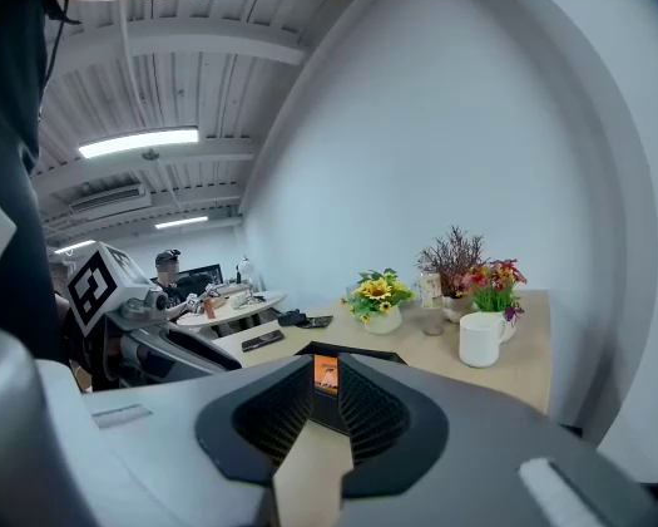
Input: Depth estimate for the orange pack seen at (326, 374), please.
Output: 300 millimetres
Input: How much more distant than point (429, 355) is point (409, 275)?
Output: 640 millimetres
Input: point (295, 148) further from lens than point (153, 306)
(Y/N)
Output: Y
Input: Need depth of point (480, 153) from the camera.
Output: 591 millimetres
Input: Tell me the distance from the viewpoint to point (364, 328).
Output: 645 millimetres
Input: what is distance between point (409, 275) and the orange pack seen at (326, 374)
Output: 881 millimetres
